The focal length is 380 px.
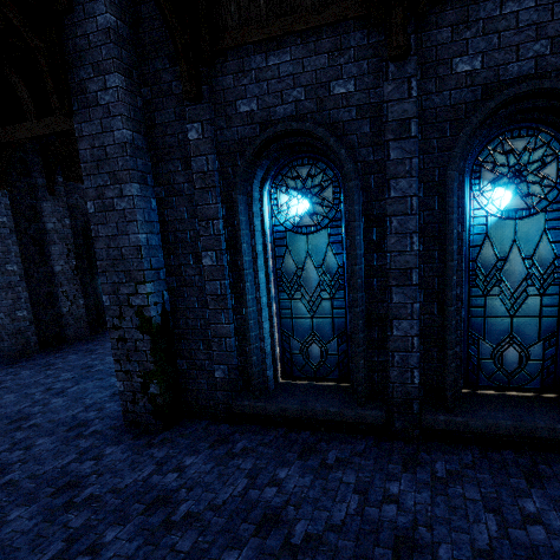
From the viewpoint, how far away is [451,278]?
482cm

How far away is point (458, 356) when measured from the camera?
5.08 metres

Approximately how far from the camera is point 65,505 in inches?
188

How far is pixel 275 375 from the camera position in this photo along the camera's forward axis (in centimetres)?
655

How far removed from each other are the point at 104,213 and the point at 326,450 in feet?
16.9

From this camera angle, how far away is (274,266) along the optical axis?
6.45 m

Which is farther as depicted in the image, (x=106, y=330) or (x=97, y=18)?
(x=106, y=330)

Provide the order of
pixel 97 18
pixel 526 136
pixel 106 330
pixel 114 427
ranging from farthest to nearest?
pixel 106 330, pixel 114 427, pixel 97 18, pixel 526 136

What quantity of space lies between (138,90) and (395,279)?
4998 mm

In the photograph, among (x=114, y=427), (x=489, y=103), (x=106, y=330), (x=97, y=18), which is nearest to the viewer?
(x=489, y=103)

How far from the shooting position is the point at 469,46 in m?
4.77

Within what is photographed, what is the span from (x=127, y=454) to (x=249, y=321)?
2.85m

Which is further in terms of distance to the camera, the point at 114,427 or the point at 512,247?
the point at 114,427

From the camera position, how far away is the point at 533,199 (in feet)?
16.3

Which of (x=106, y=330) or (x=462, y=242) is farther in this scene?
(x=106, y=330)

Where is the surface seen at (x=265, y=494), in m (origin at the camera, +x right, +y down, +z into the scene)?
(-0.18, 2.73, 4.57)

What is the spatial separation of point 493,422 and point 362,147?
4.14m

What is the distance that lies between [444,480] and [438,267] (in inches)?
110

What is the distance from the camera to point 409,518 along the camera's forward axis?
3889 mm

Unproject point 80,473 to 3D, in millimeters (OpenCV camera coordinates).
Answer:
(-2894, 2844, 5492)

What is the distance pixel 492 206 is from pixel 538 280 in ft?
3.99

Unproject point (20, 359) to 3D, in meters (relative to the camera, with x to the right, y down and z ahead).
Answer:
(-8.26, 2.62, 12.54)

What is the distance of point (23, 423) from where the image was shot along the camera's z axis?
7474 millimetres
